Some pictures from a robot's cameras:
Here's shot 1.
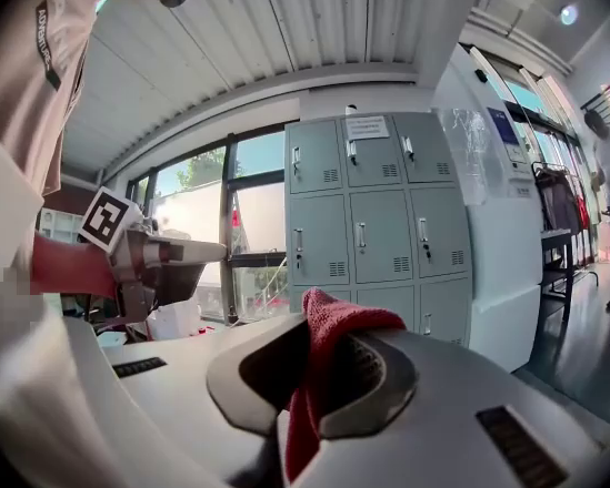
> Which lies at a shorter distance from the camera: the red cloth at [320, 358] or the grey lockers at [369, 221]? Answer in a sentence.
The red cloth at [320, 358] and the grey lockers at [369, 221] differ in depth, and the closer of them is the red cloth.
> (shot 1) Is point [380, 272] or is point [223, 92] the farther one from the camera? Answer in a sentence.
As for point [380, 272] and point [223, 92], the farther away is point [223, 92].
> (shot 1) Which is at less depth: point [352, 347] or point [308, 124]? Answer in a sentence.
Between point [308, 124] and point [352, 347], the nearer to the camera turns out to be point [352, 347].
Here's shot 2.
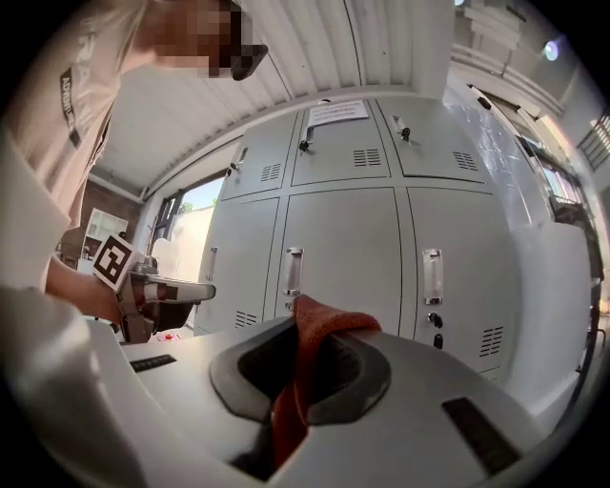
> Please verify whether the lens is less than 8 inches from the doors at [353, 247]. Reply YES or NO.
NO
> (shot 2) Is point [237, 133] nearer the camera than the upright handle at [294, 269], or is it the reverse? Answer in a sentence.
Of point [237, 133] and the upright handle at [294, 269], the shallower in depth is the upright handle at [294, 269].
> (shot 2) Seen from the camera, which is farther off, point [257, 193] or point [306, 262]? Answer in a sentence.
Between point [257, 193] and point [306, 262], the one lying at greater depth is point [257, 193].
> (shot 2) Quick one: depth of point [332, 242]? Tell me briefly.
The range from the camera to point [332, 242] is 12.1 inches.
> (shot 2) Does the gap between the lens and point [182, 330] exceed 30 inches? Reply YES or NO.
YES
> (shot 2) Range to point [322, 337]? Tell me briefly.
Point [322, 337] appears at a camera distance of 3.1 inches.
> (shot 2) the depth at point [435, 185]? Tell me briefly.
The depth of point [435, 185] is 10.2 inches.
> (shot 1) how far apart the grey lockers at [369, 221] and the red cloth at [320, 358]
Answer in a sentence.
A string stretched from the grey lockers at [369, 221] to the red cloth at [320, 358] would measure 28.1 inches.
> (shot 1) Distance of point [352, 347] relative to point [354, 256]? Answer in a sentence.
Point [352, 347] lies at a distance from point [354, 256] of about 26.9 inches.
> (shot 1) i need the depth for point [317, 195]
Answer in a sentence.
Seen from the camera, point [317, 195] lies at a depth of 30.7 inches.
